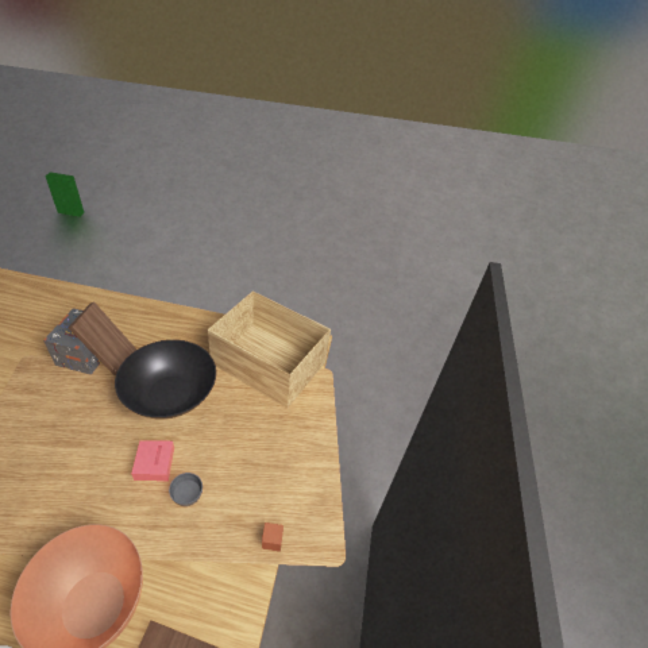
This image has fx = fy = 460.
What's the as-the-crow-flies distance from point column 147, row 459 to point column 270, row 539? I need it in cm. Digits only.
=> 24.9
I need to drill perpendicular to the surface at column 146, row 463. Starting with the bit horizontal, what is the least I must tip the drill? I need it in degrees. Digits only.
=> 90
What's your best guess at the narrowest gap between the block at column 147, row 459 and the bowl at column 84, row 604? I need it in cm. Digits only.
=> 11.6
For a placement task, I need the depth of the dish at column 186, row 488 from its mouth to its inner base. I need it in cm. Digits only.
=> 1.7
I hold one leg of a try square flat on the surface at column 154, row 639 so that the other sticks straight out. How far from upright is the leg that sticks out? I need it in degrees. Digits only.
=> 0
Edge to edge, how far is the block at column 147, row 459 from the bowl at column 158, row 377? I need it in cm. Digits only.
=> 3.8
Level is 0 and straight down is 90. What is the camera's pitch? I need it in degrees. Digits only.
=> 44
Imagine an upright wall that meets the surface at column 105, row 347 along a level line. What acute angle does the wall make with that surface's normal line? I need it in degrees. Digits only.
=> 59
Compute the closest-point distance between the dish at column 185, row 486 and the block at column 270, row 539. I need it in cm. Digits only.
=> 11.5
